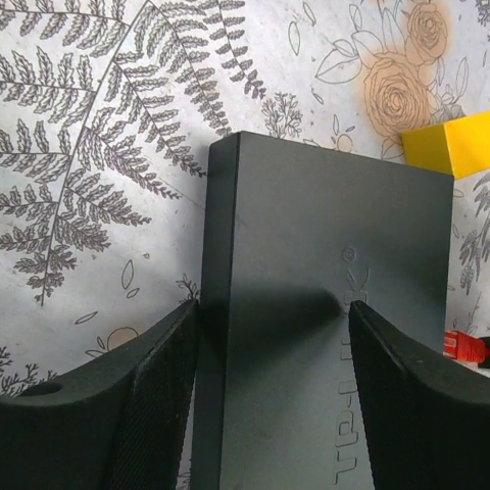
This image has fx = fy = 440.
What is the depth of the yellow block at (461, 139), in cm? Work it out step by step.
Physical size ≈ 2.4 cm
Edge pixels: (456, 119), (470, 174)
Apparent size = √((470 - 456)² + (174 - 119)²) = 57 px
Depth = focal length · physical size / apparent size = 440 · 2.4 / 57 = 18.5 cm
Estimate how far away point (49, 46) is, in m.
0.127
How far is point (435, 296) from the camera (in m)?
0.174
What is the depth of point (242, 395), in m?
0.136
